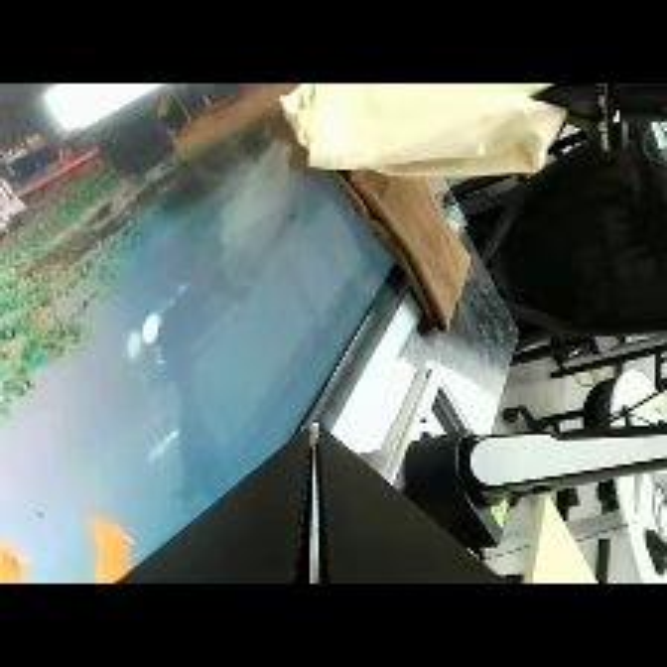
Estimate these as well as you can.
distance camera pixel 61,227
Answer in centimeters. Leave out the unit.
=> 55.9
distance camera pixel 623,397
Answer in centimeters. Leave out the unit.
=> 180.4
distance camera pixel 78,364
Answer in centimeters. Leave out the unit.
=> 54.2
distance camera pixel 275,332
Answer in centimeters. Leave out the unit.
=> 74.5
